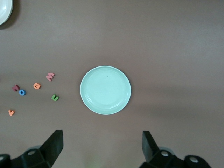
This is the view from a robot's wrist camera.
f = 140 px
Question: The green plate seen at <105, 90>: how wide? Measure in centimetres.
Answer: 19.9 cm.

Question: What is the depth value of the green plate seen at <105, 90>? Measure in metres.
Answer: 0.550 m.

